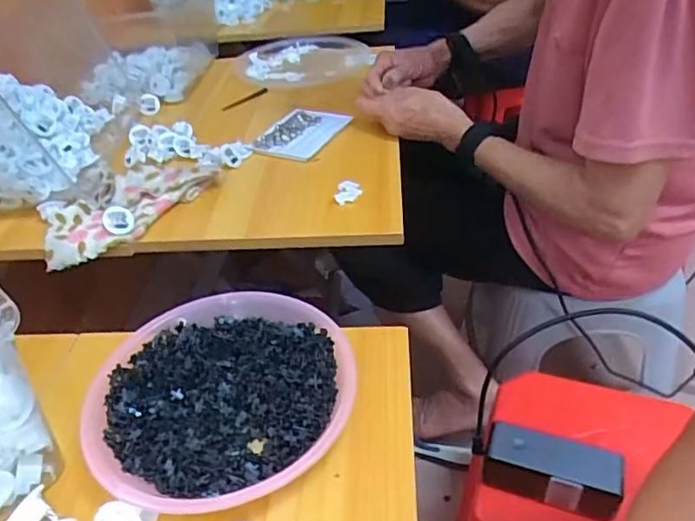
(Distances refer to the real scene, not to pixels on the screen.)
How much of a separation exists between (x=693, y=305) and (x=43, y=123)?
1.123 metres

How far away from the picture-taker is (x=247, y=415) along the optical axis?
41.1cm

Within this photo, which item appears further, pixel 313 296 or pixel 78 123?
pixel 313 296

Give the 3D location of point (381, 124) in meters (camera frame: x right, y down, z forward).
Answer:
(0.045, -0.183, 0.764)

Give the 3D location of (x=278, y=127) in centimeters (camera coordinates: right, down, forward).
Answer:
(-9.5, -18.3, 77.7)

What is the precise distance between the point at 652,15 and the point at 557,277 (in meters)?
0.364

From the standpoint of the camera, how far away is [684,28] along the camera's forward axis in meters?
0.499

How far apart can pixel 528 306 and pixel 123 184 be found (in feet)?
1.855

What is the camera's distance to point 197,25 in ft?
3.743

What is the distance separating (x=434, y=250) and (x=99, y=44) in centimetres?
58.2

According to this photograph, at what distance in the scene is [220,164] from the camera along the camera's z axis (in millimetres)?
718

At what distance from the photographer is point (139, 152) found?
2.419 feet

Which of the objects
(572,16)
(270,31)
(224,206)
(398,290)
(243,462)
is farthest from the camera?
(270,31)

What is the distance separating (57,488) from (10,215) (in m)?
0.407

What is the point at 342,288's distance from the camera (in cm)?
122.7

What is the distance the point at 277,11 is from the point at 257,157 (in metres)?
0.584

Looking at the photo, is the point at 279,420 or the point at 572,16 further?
the point at 572,16

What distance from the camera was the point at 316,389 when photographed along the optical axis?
411 millimetres

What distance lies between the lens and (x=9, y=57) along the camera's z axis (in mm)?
857

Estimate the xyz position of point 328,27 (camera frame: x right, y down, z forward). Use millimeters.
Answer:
(-42, -507, 1231)

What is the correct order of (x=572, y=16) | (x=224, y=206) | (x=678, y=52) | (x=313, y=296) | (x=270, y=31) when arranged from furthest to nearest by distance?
1. (x=313, y=296)
2. (x=270, y=31)
3. (x=224, y=206)
4. (x=572, y=16)
5. (x=678, y=52)

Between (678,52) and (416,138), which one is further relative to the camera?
(416,138)

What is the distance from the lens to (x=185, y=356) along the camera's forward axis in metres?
0.454
